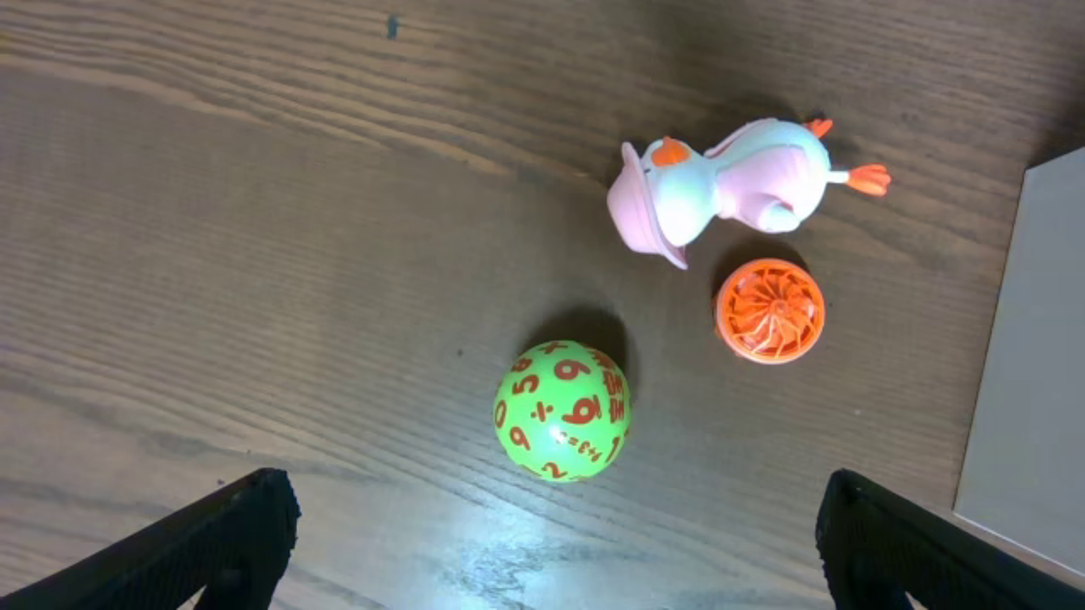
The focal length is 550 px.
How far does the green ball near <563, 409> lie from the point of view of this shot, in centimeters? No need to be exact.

23 cm

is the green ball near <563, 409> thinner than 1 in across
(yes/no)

no

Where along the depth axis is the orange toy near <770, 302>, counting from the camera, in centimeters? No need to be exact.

27 cm

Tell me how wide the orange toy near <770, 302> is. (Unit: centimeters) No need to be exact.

5 cm

